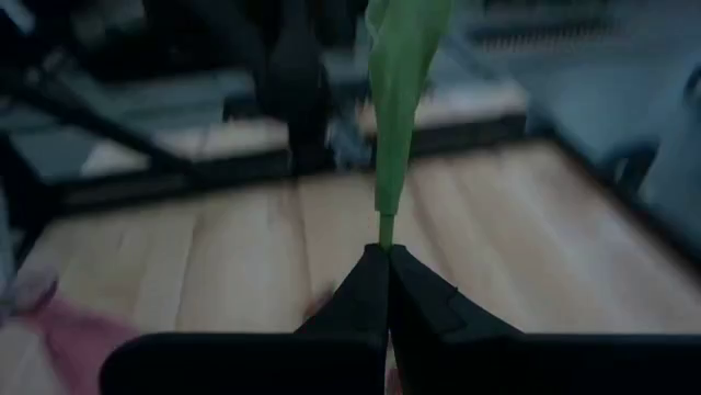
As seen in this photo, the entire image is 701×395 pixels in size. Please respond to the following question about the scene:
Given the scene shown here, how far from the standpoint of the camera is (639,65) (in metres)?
2.567

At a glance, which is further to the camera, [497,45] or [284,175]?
[497,45]

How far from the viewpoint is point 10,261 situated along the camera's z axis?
397 millimetres

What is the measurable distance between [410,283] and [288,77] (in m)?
0.375

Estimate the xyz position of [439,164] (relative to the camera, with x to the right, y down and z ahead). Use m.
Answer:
(0.123, -0.050, 0.511)

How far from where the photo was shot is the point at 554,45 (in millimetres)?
2900

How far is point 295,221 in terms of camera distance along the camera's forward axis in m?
0.440

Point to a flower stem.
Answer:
(386, 224)

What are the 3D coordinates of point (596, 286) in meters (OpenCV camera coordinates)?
(0.242, 0.088, 0.352)

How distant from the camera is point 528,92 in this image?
2.359 meters

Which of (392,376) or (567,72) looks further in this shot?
(567,72)

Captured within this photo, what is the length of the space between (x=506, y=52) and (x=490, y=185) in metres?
2.849

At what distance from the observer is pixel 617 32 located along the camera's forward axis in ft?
9.946

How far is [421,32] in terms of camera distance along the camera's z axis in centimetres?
10.5

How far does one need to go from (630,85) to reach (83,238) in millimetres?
3019

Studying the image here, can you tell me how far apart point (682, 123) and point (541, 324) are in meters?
2.437

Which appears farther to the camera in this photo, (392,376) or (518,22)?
(518,22)

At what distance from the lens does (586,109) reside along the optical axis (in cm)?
216.9
